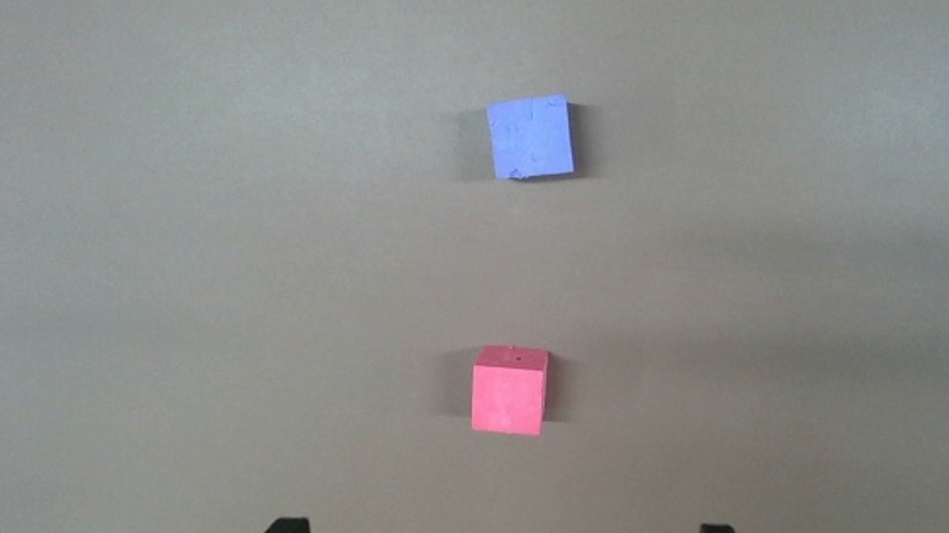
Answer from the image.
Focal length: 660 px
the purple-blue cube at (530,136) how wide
6.3 centimetres

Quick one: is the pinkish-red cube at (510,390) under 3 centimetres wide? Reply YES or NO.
NO

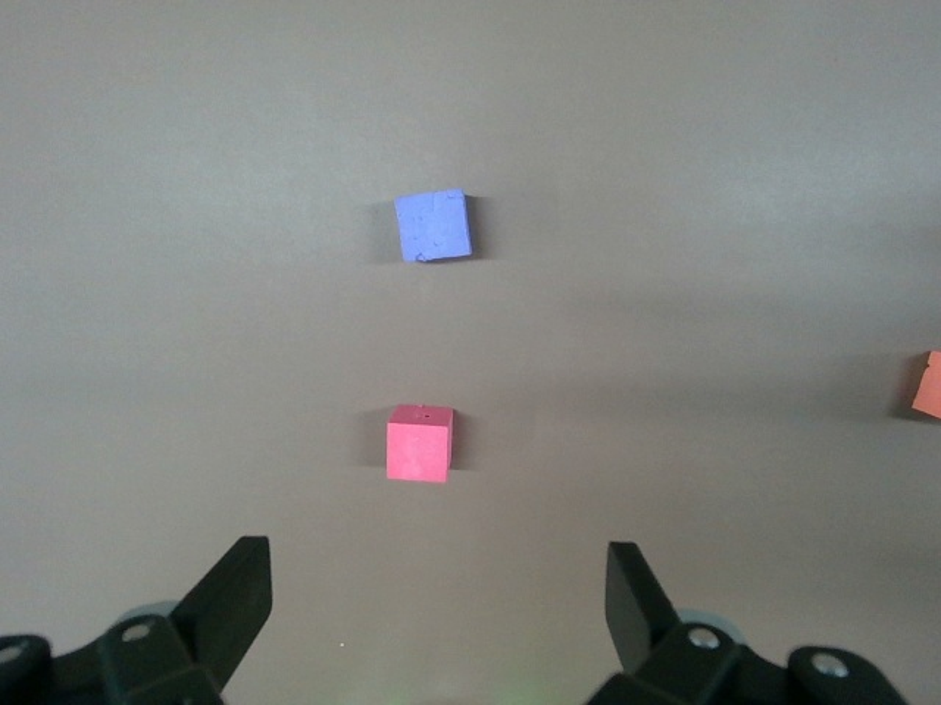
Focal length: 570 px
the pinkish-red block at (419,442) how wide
6.5 centimetres

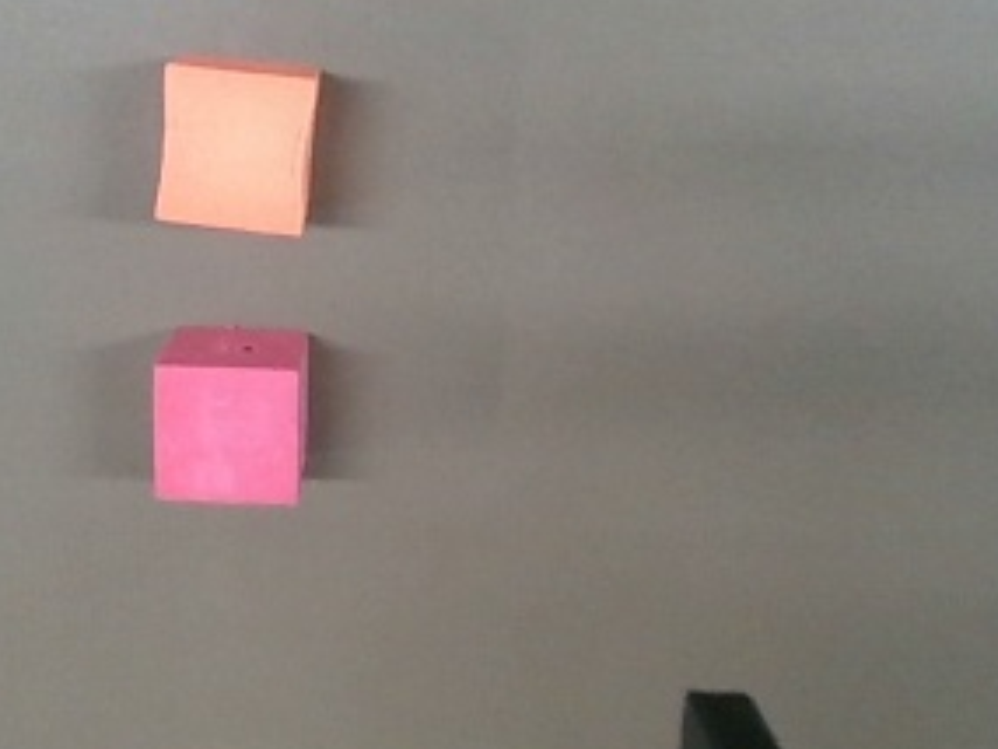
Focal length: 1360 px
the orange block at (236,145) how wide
6.0 centimetres

